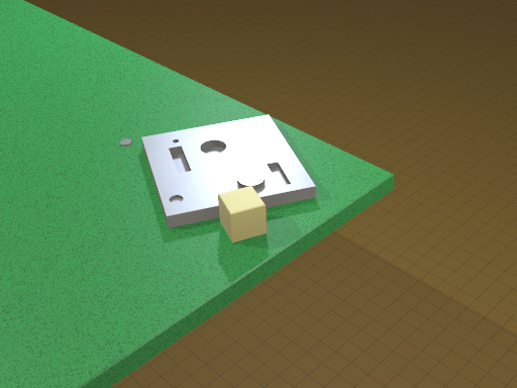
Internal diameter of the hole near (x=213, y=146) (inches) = 1.5
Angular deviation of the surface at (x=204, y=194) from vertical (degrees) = 90
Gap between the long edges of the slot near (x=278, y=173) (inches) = 0.6
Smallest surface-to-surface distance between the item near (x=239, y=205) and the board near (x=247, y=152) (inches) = 0.3
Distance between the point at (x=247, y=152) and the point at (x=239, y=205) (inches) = 6.6
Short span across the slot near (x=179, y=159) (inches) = 0.7
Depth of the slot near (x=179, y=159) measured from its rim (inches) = 0.5
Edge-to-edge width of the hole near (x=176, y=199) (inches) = 0.7
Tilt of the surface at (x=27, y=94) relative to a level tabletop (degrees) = 0
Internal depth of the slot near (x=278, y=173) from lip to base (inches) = 0.3
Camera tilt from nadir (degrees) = 54
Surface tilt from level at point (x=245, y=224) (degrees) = 90
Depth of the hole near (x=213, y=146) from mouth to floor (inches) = 0.4
